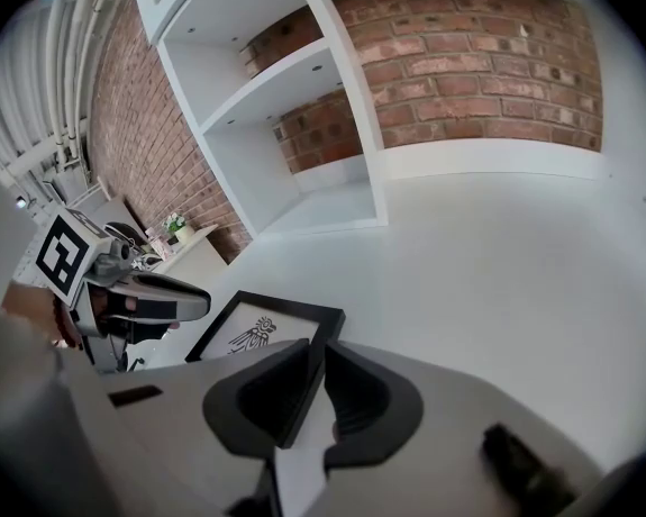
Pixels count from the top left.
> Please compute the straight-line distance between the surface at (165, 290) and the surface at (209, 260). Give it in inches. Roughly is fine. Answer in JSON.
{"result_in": 32}
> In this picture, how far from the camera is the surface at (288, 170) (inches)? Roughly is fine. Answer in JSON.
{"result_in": 18}
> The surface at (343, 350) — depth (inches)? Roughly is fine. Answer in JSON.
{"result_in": 4}
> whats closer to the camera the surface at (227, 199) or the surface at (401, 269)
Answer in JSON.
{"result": "surface at (401, 269)"}
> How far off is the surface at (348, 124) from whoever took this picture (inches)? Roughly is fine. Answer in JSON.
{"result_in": 16}
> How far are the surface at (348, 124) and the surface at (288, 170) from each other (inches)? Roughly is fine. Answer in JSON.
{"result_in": 9}
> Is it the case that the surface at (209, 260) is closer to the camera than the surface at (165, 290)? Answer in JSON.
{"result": false}
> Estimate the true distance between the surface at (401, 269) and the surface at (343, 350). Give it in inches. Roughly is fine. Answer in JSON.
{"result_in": 5}
